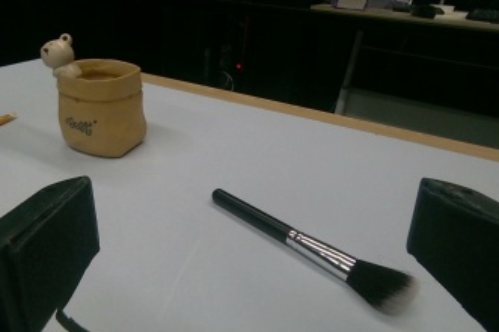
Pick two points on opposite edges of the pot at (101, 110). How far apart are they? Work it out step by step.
Real span ~ 8.2 cm
Edge pixels: (57, 105), (141, 82)
Span in pixels = sqrt((141 - 57)**2 + (105 - 82)**2) = 87 px
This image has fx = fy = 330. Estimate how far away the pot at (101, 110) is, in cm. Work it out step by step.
Distance = focal length * real span / span in pixels = 330 * 8.2 / 87 = 31.1 cm
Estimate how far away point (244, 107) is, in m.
0.456
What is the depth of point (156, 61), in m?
1.439
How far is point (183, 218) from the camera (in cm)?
25.1
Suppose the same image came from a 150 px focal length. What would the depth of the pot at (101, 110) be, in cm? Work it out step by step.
Distance = focal length * real span / span in pixels = 150 * 8.2 / 87 = 14.1 cm
